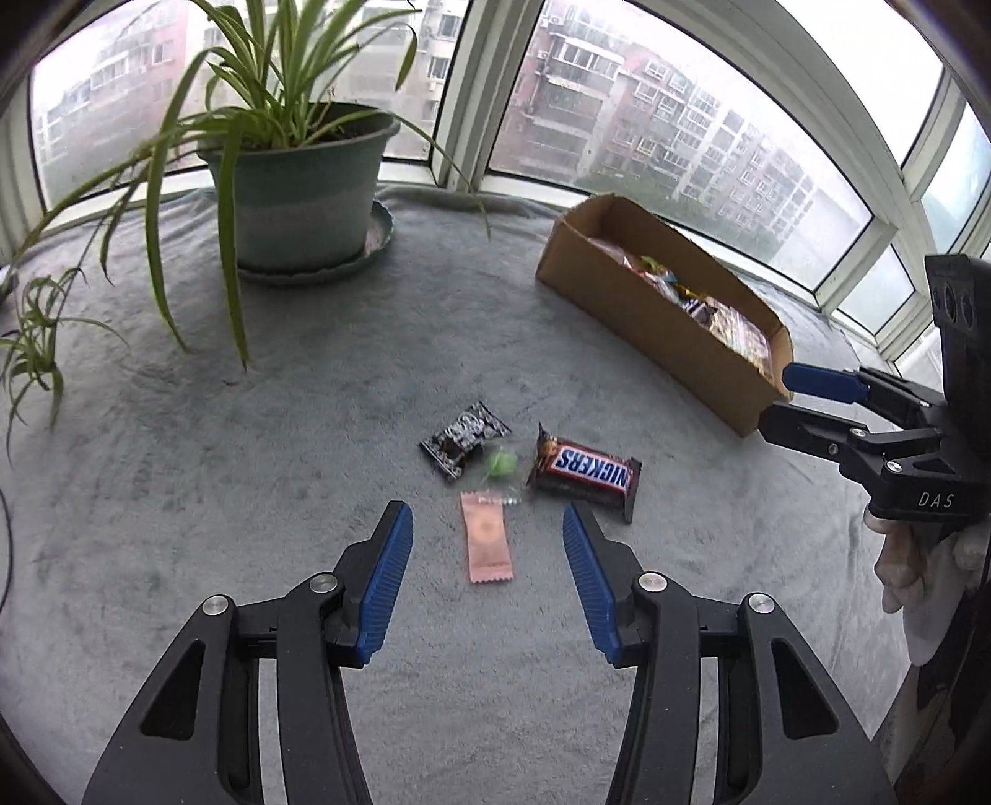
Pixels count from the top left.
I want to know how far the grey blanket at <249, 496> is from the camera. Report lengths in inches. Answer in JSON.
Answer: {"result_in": 6.6}
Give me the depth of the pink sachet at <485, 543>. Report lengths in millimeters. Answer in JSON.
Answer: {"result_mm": 187}
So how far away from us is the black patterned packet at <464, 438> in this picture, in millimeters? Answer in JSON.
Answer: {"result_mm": 211}
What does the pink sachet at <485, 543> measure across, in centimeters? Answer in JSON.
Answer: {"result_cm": 2.1}
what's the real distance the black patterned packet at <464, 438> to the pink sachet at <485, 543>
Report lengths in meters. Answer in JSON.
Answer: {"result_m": 0.059}
